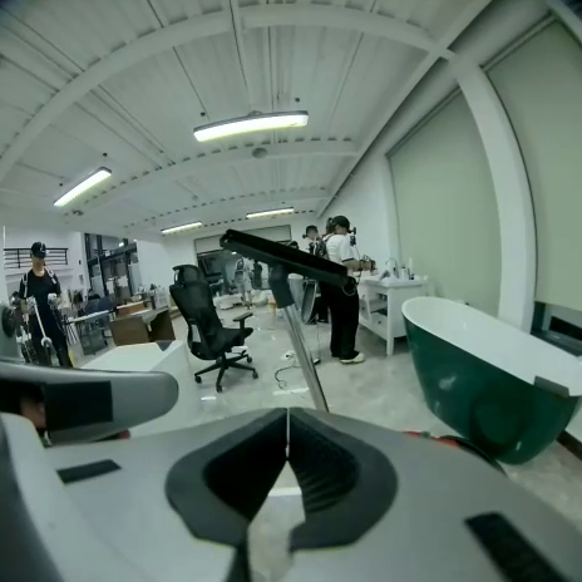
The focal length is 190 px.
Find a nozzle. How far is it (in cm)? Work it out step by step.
Location: (281, 260)
Opposite edges: (222, 235), (345, 279)
Size in pixels = sqrt((345 - 222)^2 + (279 - 235)^2) = 131 px
Real size ≈ 26.7 cm
Depth = focal length * real size / size in pixels = 190 * 26.7 / 131 = 38.7 cm
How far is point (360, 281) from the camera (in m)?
2.357
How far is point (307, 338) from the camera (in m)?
2.651
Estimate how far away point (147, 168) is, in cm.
204.6
